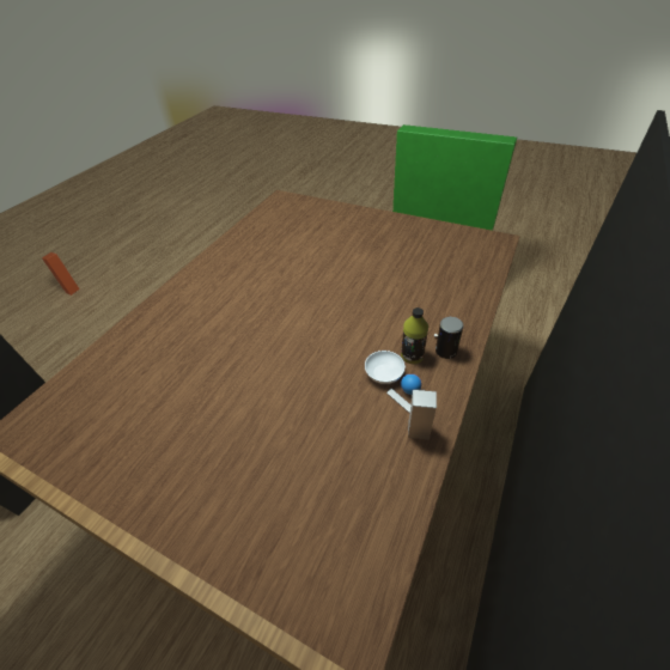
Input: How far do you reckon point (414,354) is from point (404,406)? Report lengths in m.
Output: 0.16 meters
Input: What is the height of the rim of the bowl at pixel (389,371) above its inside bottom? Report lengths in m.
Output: 0.03 meters
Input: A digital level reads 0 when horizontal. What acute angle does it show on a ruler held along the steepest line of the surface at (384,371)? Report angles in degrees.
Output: 1°
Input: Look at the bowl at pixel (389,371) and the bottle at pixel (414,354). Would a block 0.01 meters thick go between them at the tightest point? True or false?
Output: true
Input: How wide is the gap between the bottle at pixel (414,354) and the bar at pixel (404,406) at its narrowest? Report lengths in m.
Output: 0.11 meters
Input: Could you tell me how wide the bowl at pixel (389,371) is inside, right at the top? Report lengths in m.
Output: 0.11 meters
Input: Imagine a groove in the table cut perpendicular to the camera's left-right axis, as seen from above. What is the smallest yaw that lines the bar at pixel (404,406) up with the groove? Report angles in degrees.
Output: 36°
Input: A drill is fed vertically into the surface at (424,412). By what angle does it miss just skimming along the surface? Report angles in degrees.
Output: 2°
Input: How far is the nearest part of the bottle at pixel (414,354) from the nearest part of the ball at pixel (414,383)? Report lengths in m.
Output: 0.07 meters
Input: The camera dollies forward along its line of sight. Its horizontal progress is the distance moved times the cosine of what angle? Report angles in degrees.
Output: 46°
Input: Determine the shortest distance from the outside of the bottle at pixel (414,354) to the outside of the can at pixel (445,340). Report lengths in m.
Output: 0.04 meters
